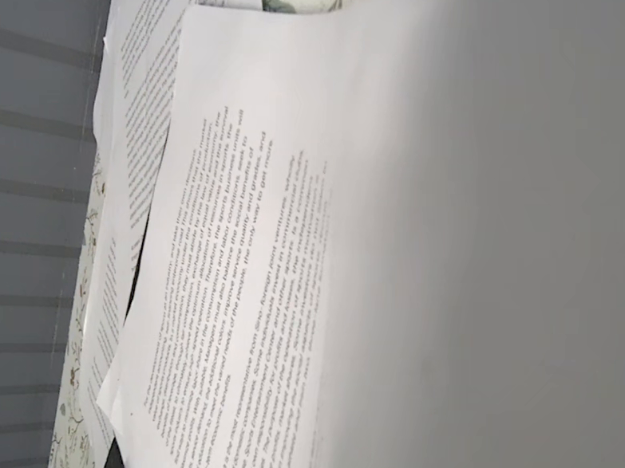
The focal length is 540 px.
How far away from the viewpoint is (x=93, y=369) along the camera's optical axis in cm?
41.1

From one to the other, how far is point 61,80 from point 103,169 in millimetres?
89

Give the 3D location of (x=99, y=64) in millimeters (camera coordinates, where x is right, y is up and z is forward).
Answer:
(-174, 125, 465)

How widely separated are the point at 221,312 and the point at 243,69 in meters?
0.086

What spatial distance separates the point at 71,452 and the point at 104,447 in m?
0.123

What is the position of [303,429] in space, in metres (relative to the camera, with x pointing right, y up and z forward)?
(-0.003, -0.051, 0.144)

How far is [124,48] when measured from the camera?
0.368m

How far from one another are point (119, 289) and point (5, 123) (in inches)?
7.43

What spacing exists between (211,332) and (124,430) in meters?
0.121

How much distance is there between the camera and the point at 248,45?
21.0 cm

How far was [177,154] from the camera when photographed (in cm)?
25.5

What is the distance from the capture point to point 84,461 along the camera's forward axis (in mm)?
425

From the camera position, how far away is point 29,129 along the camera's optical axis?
1.518 ft

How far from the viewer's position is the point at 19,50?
1.429ft

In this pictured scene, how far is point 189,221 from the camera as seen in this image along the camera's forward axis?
237mm

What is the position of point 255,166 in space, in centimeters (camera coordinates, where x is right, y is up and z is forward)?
(-2.0, 2.1, 19.3)

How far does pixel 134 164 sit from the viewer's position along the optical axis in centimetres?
33.9
